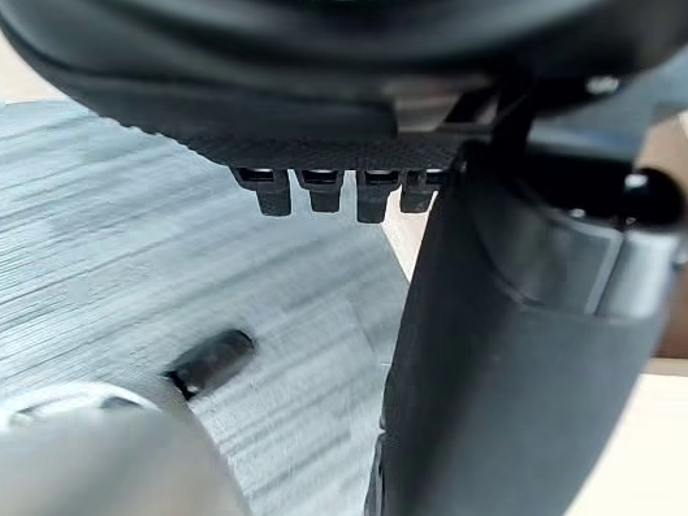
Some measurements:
How far does point (x=380, y=367) lie from the point of view of this shot (m)? A rough figure will do. Approx. 0.66 m
distance camera point (x=4, y=258)
Measure in m. A rough figure will do. Approx. 0.53 m
In this picture, how far from the camera is point (x=203, y=283) (m)? A rough figure will do. Approx. 0.59 m
Estimate the camera's range to point (x=372, y=138). Measure in m. A rough figure will do. Approx. 0.06 m
What depth does the camera see point (x=156, y=163) at (m)? A rough figure will do. Approx. 0.60 m
How far off is point (x=288, y=387) from whoever took this picture (m)? A rough figure will do. Approx. 0.60 m
Kindly provide the distance between point (x=380, y=367) and point (x=288, y=387). Measure in m. A rough figure will do. Approx. 0.16 m
What is the depth value of point (x=180, y=198) (m)? A rough figure will do. Approx. 0.61 m
